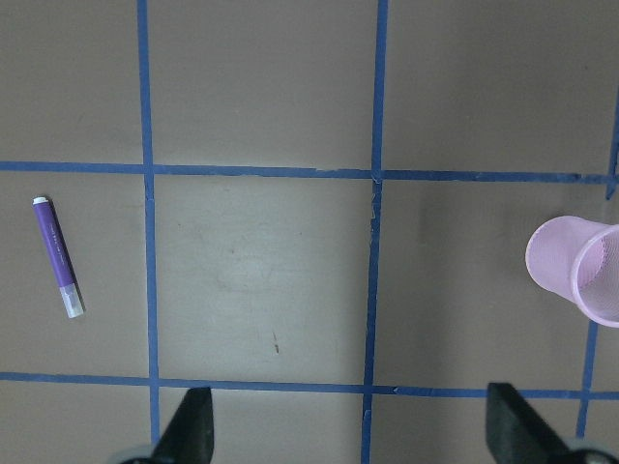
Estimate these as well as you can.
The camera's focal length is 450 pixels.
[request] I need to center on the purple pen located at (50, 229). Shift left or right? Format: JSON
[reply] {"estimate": "left"}
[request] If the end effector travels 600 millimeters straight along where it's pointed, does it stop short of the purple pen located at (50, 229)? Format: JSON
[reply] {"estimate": false}
